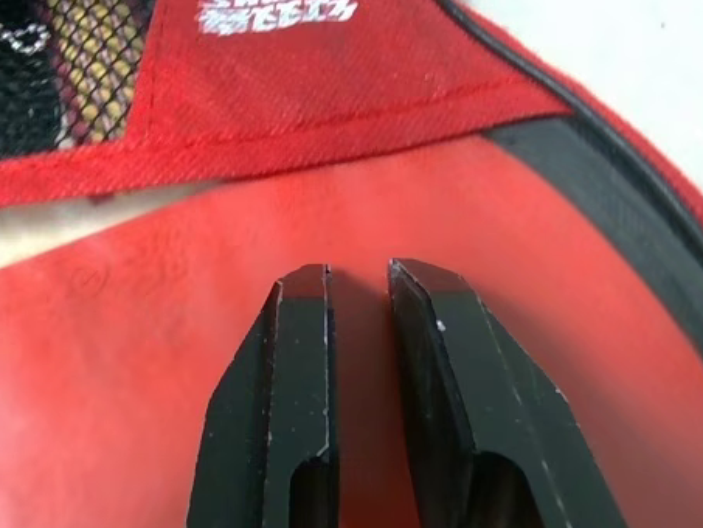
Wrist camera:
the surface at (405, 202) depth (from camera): 114 mm
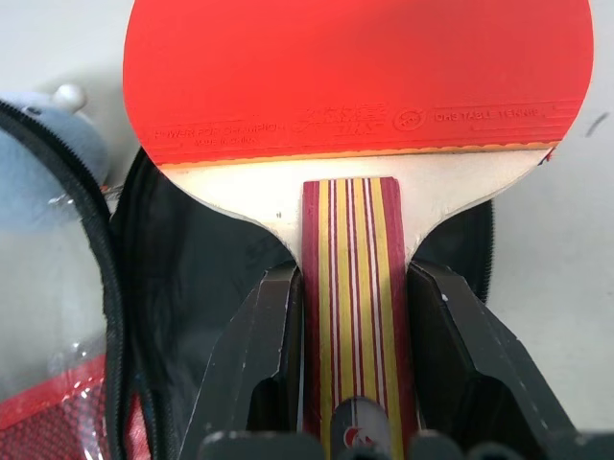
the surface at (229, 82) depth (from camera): 106 mm
